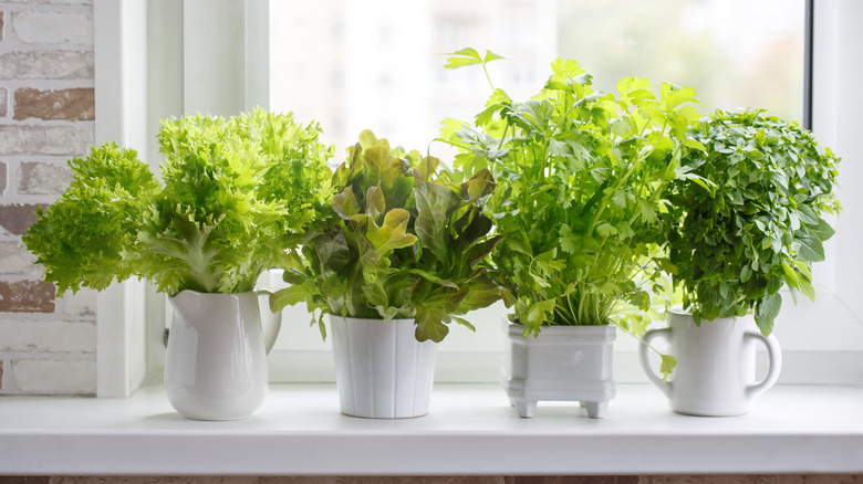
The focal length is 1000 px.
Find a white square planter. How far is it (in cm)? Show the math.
Location: (560, 367)
Endpoints: (501, 372), (611, 363)
Size in pixels = √((611 − 501)² + (372 − 363)²) = 110 px
Real size ≈ 10.9 cm
Depth = focal length × real size / size in pixels = 1000 × 10.9 / 110 = 99.1 cm
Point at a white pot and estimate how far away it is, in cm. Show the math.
Location: (713, 365)
Endpoints: (640, 356), (778, 371)
Size in pixels = √((778 − 640)² + (371 − 356)²) = 139 px
Real size ≈ 14.2 cm
Depth = focal length × real size / size in pixels = 1000 × 14.2 / 139 = 102.2 cm
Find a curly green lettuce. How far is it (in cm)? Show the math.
Location: (193, 207)
Endpoints: (33, 251), (325, 167)
Size in pixels = √((325 − 33)² + (251 − 167)²) = 304 px
Real size ≈ 28.0 cm
Depth = focal length × real size / size in pixels = 1000 × 28.0 / 304 = 92.1 cm
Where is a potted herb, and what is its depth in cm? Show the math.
Location: (573, 221)
Endpoints: (563, 397), (580, 69)
Size in pixels = √((580 − 563)² + (397 − 69)²) = 328 px
Real size ≈ 31.9 cm
Depth = focal length × real size / size in pixels = 1000 × 31.9 / 328 = 97.3 cm
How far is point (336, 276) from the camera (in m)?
0.960
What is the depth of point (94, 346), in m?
1.074
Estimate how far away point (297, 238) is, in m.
0.960
